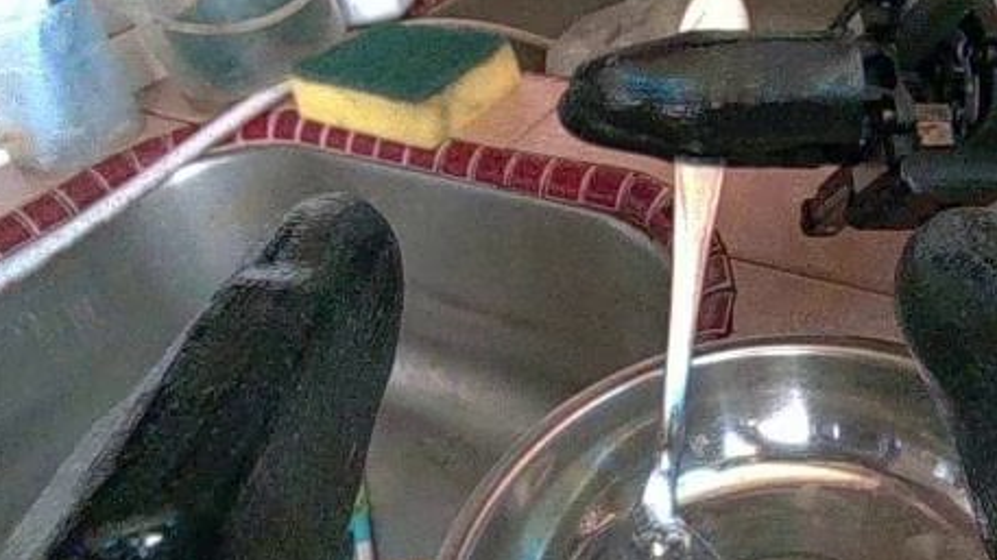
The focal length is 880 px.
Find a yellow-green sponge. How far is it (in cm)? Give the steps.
Pixel: (402, 81)
Edge pixels: (296, 70), (501, 96)
Apparent size = √((501 − 296)² + (96 − 70)²) = 207 px
Real size ≈ 10.4 cm
Distance from the camera = focal length × real size ÷ apparent size = 880 × 10.4 ÷ 207 = 44.2 cm
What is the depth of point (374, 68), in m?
0.425
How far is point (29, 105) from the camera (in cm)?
42.5
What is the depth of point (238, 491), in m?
0.061
